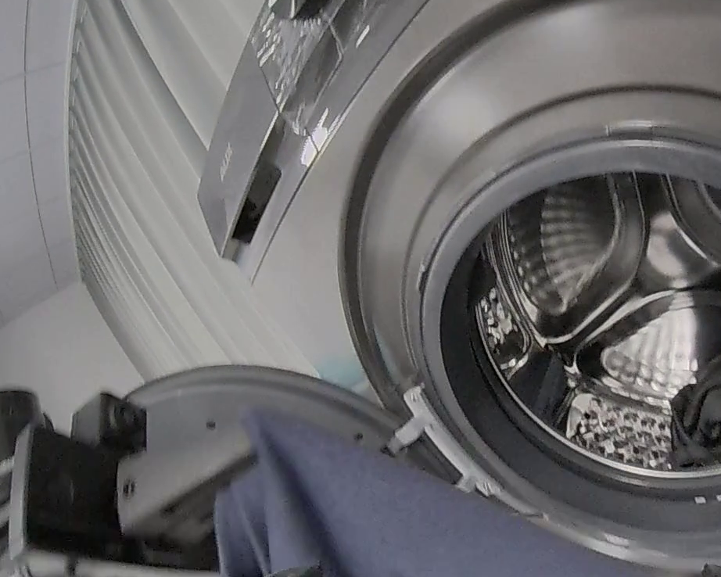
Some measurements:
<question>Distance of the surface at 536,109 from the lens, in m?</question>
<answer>Approximately 0.186 m.</answer>
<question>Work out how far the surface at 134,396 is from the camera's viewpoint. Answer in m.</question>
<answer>Its depth is about 0.359 m.</answer>
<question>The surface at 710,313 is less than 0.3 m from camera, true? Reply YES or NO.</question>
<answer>NO.</answer>
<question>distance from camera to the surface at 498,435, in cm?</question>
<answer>Depth: 32.6 cm.</answer>
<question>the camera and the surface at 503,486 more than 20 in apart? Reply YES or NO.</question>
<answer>NO.</answer>
